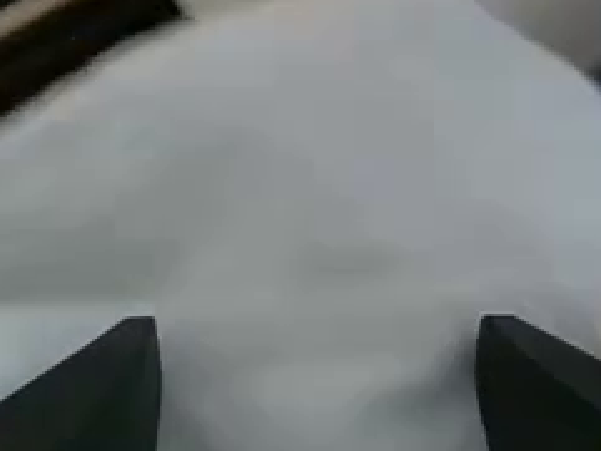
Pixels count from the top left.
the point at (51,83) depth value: 263 mm.
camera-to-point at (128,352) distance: 92 mm.
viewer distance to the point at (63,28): 268 mm.
